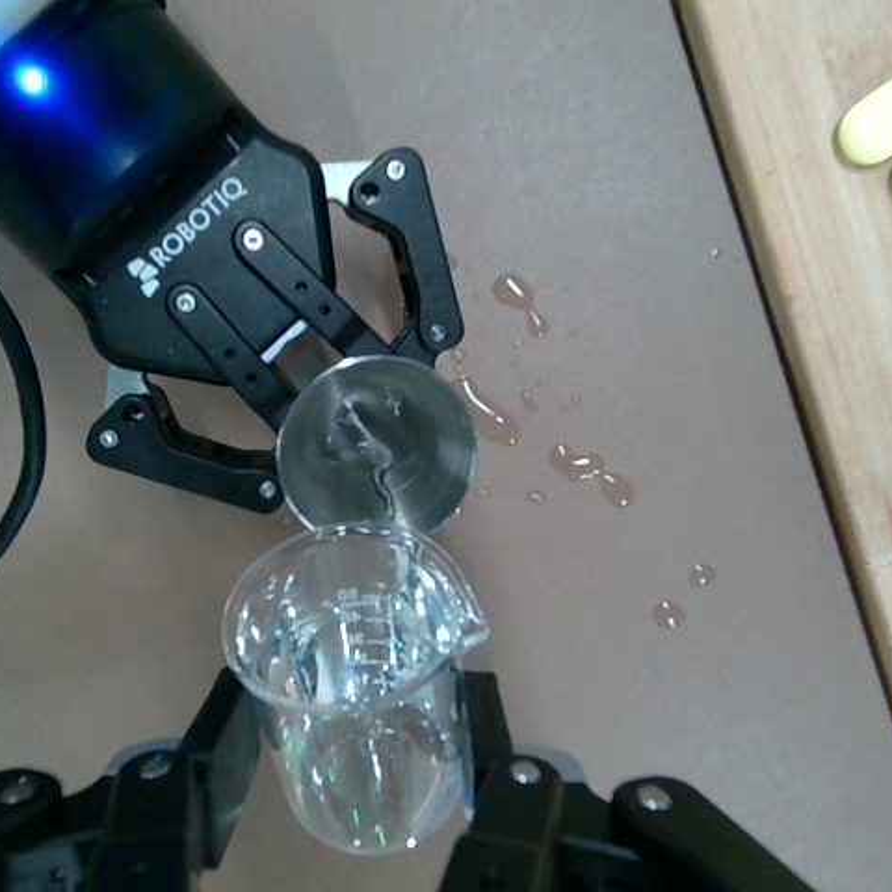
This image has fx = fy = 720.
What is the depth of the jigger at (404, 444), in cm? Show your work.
Real size ≈ 4.4 cm
Edges: (278, 438), (474, 448)
Apparent size = sqrt((474 - 278)^2 + (448 - 438)^2) = 196 px
Distance from the camera = focal length * real size / apparent size = 720 * 4.4 / 196 = 16.2 cm
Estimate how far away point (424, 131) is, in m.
0.28
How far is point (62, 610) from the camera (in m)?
0.32
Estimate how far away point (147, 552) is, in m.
0.31
